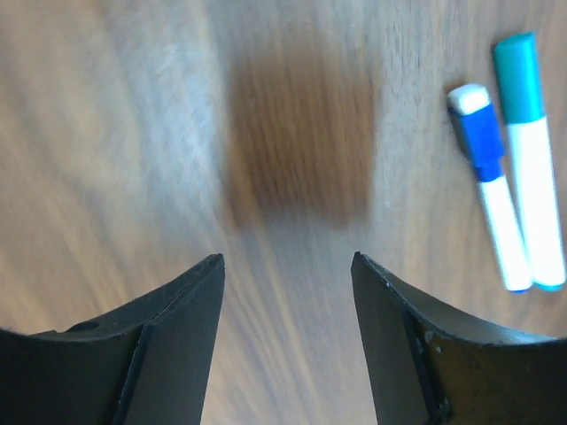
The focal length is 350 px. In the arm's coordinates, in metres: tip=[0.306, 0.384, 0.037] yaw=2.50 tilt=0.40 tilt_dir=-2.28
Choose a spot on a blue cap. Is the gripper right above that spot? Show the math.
Blue cap: pixel (478, 133)
Where the gripper would land: (286, 234)
Offset right in the image ≈ 0.073 m
Offset up in the image ≈ 0.053 m
Image right, in the arm's axes = (cos(yaw), sin(yaw)) = (cos(2.50), sin(2.50)) = (-0.801, 0.598)
Image up, in the arm's axes = (-sin(yaw), cos(yaw)) = (-0.598, -0.801)
Move = offset right · image right + offset up · image up = 0.073 · (-0.801, 0.598) + 0.053 · (-0.598, -0.801) = (-0.090, 0.001) m
Goal = tip + move = (0.306, 0.384) + (-0.090, 0.001) = (0.216, 0.385) m
Distance to move = √((-0.090)² + 0.001²) = 0.090 m
Lined up (within 0.02 m)? 0.090 ≥ 0.02, so no
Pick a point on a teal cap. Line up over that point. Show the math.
Teal cap: pixel (518, 75)
Where the gripper would land: (286, 234)
Offset right in the image ≈ 0.084 m
Offset up in the image ≈ 0.074 m
Image right, in the arm's axes = (cos(yaw), sin(yaw)) = (cos(2.50), sin(2.50)) = (-0.801, 0.598)
Image up, in the arm's axes = (-sin(yaw), cos(yaw)) = (-0.598, -0.801)
Move = offset right · image right + offset up · image up = 0.084 · (-0.801, 0.598) + 0.074 · (-0.598, -0.801) = (-0.112, -0.009) m
Goal = tip + move = (0.306, 0.384) + (-0.112, -0.009) = (0.194, 0.375) m
Distance to move = √((-0.112)² + (-0.009)²) = 0.112 m
Lined up already (within 0.02 m)? 0.112 ≥ 0.02, so no
